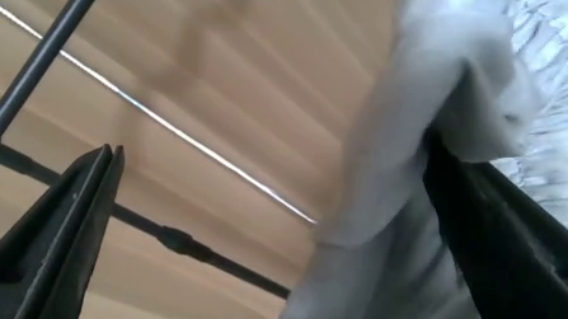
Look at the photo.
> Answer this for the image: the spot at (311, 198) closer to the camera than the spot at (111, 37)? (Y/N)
N
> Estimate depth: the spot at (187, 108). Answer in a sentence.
The spot at (187, 108) has a depth from the camera of 828 millimeters.
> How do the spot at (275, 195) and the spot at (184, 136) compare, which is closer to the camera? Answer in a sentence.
When the spot at (275, 195) and the spot at (184, 136) are compared by distance to the camera, the closer is the spot at (184, 136).
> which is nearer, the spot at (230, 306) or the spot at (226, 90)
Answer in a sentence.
Of the two, the spot at (230, 306) and the spot at (226, 90), the one nearest the camera is the spot at (226, 90).
